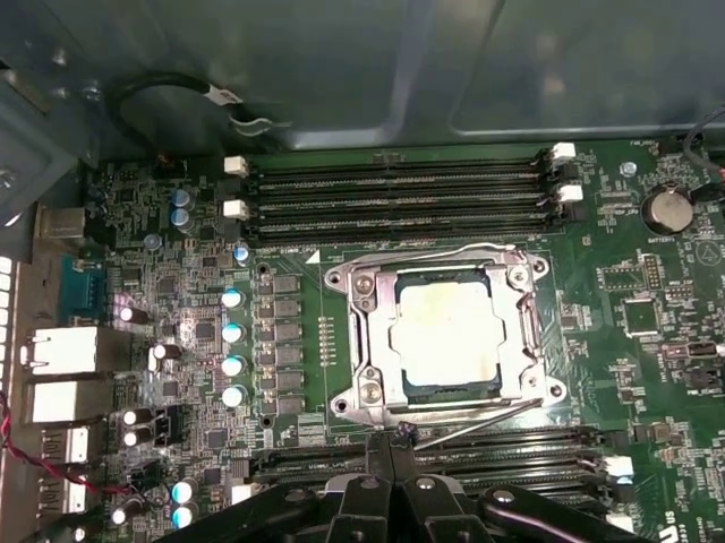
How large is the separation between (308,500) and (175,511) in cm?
10.4

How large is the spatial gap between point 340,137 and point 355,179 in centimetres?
2.1

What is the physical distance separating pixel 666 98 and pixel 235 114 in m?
0.186

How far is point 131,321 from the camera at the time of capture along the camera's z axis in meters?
0.188

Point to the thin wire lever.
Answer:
[483, 424]

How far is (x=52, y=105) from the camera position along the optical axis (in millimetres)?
145

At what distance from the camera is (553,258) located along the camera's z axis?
0.687 feet

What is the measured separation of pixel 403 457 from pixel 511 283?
99 mm

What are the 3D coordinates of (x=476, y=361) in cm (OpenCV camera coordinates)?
(4.9, 3.6, 19.1)

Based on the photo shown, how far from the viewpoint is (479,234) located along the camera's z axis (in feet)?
0.682

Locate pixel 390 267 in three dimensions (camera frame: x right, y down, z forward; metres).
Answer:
(0.013, -0.005, 0.203)

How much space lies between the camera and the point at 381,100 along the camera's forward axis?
0.184 m

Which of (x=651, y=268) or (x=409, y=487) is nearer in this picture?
(x=409, y=487)

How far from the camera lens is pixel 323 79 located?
16.9cm

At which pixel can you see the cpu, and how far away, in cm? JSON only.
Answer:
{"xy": [445, 335], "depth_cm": 19.3}

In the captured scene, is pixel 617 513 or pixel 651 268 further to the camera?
pixel 651 268

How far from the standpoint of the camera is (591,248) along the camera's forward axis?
0.693 feet

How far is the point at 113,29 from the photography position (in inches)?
5.41

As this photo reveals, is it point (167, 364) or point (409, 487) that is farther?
point (167, 364)
